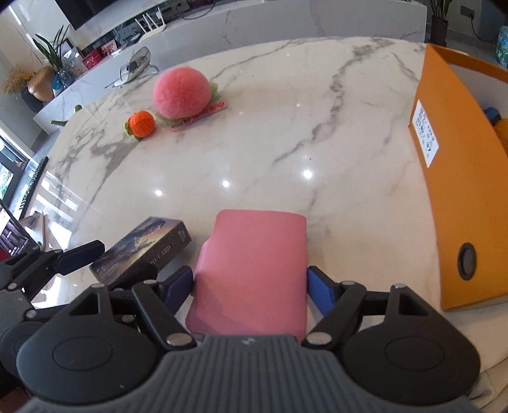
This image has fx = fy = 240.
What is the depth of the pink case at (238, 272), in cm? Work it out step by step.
True size ~ 6.4 cm
Opposite edges: (196, 269), (306, 277)
Size in the image = sqrt((306 - 196)**2 + (277 - 269)**2) = 110 px
Depth = focal length * true size / size in the image = 240 * 6.4 / 110 = 14.0 cm
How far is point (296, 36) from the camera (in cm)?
112.3
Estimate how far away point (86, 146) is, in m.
0.407
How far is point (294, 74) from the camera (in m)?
0.324
